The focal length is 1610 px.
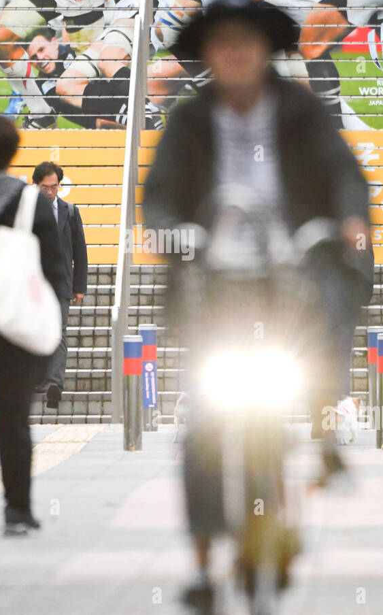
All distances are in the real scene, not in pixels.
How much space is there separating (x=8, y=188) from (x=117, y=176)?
8.56 m

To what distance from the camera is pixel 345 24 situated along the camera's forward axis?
16.5 metres

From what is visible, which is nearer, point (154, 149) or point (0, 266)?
point (154, 149)

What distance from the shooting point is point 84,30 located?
1650cm

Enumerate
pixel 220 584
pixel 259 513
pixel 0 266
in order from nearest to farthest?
pixel 259 513 < pixel 220 584 < pixel 0 266

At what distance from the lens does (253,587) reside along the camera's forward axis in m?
4.07

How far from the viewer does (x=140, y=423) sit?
10427 mm

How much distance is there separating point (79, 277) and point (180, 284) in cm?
711

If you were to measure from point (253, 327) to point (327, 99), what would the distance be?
11.4 m

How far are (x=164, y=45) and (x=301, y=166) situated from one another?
12.1m

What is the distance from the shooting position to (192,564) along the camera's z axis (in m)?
4.88

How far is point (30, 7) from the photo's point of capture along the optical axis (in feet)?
55.1

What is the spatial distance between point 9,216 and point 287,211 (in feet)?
5.98

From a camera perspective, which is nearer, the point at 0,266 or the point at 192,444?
the point at 192,444

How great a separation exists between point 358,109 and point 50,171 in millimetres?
5558

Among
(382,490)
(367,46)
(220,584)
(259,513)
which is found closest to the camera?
(259,513)

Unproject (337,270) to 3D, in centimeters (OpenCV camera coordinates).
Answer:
(55, -14, 608)

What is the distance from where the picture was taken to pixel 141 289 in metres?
13.7

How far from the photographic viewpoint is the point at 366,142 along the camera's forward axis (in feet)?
48.5

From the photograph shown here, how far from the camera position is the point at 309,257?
458cm

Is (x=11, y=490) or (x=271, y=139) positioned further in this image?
(x=11, y=490)

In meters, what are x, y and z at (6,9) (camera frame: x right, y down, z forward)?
(-1.94, -3.12, 16.78)

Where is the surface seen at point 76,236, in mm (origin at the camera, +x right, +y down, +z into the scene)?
(-822, -508, 11485)
